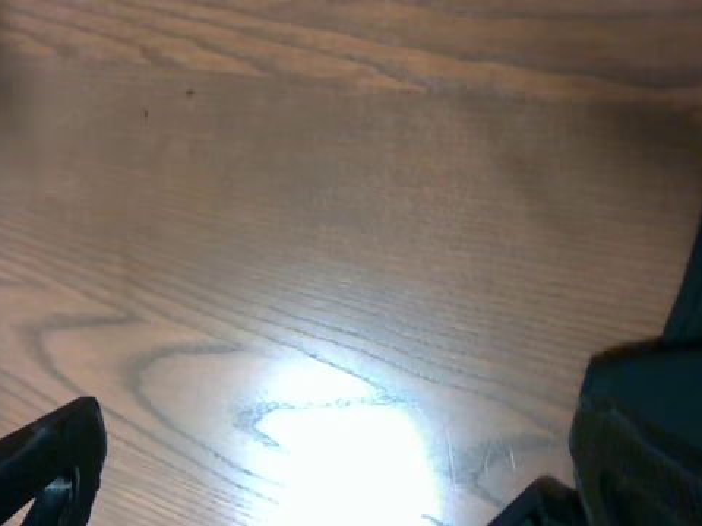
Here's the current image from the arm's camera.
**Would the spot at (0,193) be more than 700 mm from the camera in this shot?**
no

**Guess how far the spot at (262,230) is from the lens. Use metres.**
0.307 m

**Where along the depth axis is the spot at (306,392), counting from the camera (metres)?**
0.298 m

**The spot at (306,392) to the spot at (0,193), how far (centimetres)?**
29.8 cm

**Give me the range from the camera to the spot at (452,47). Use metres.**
0.277 m

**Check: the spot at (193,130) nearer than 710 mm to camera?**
yes

